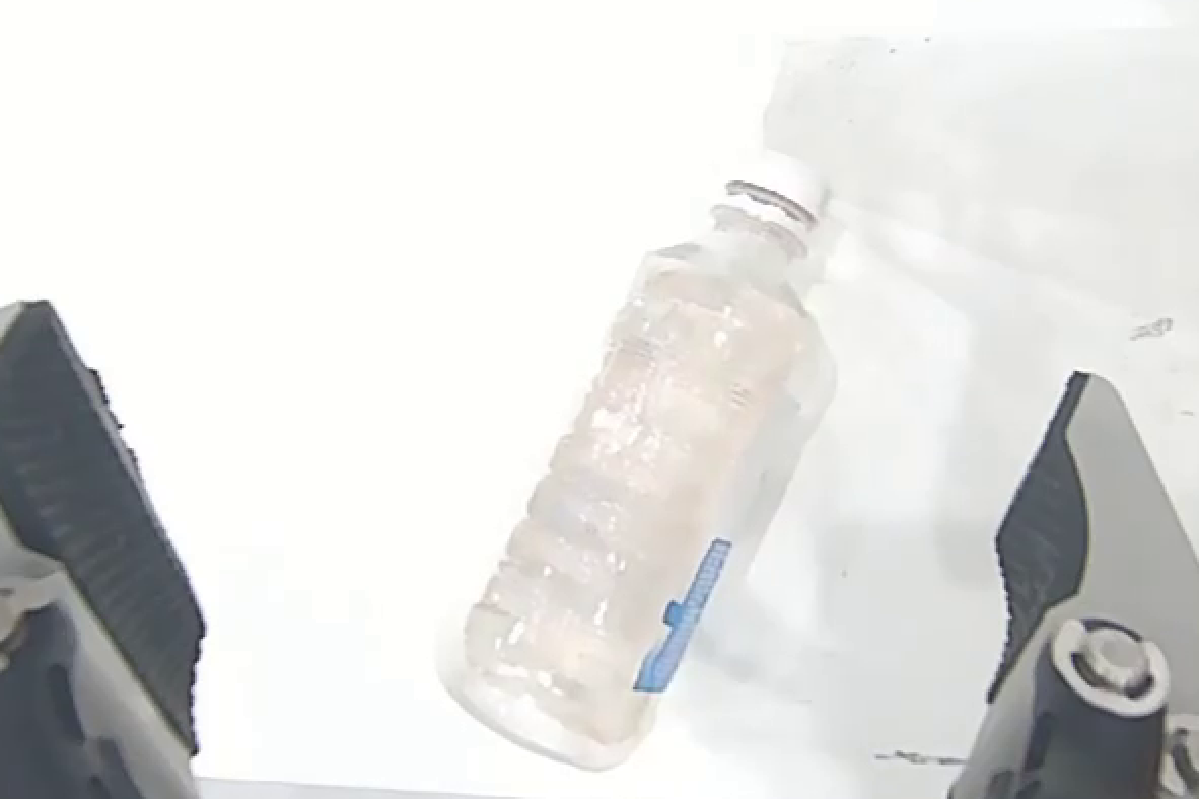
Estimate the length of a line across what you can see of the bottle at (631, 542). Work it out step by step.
Actual span ≈ 18.1 cm
Edge pixels: (530, 747), (814, 172)
Span in pixels = √((814 − 530)² + (747 − 172)²) = 641 px
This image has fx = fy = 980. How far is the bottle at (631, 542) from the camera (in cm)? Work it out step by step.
Depth = focal length × actual span ÷ span in pixels = 980 × 18.1 ÷ 641 = 27.7 cm
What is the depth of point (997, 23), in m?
0.320
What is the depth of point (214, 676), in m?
0.339
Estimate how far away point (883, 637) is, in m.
0.302
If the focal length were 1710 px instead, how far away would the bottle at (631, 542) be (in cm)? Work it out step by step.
Depth = focal length × actual span ÷ span in pixels = 1710 × 18.1 ÷ 641 = 48.3 cm
